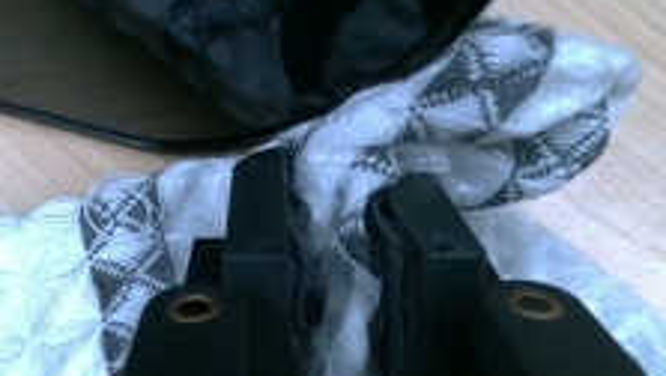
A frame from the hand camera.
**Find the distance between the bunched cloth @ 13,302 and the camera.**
9.3 centimetres.

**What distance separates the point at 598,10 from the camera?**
14.5 centimetres.

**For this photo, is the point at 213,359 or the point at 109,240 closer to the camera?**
The point at 213,359.

